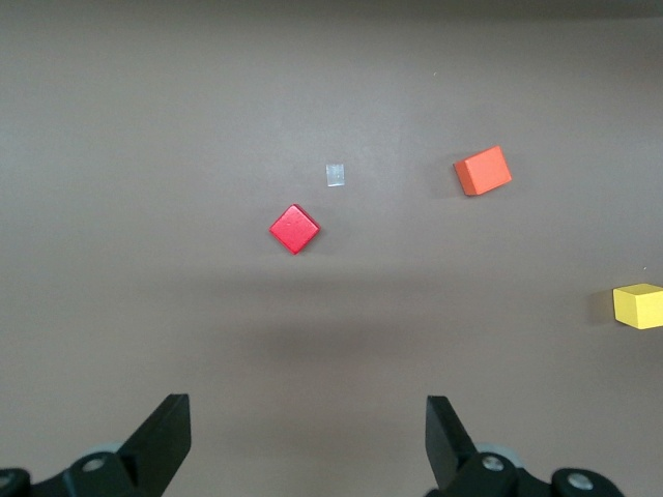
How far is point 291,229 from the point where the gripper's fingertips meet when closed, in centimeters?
37.8

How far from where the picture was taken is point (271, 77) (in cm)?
55.1

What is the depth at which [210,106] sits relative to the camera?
21.80 inches

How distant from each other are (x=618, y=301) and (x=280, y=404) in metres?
0.524

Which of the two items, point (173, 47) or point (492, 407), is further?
point (492, 407)

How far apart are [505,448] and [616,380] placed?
20.0 cm

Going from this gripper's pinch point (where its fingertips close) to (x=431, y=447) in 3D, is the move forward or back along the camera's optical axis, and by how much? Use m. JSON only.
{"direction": "back", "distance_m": 0.023}

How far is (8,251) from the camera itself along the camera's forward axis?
0.573 m

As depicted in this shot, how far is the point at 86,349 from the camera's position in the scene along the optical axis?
0.592 metres

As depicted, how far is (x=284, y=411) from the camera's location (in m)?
0.608

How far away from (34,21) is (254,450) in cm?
68.2

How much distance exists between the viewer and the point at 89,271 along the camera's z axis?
0.578 meters

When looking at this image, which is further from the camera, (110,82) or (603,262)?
(603,262)

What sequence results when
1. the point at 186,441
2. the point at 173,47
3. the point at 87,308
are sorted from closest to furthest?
the point at 186,441, the point at 173,47, the point at 87,308

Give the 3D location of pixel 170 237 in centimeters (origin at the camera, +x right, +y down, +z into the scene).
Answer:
(-23.6, -2.2, 57.5)

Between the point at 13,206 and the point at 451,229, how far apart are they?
625 millimetres

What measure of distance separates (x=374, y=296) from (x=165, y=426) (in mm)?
473

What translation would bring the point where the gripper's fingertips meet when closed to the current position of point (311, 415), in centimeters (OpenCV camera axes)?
(-2.5, 18.5, 44.5)

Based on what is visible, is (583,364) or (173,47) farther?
(583,364)

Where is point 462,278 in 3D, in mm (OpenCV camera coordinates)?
(187, 37, 587)

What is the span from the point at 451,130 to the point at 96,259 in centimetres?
53.9

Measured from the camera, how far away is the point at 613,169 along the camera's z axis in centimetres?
57.1

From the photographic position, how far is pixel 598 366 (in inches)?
23.85

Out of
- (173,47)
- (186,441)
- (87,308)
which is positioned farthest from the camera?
(87,308)

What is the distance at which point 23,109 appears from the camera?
1.806 ft

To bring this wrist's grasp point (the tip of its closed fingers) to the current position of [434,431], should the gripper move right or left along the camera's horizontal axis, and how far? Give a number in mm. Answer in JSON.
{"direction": "right", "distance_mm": 45}

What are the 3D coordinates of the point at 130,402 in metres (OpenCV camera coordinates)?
(-0.310, 0.226, 0.602)
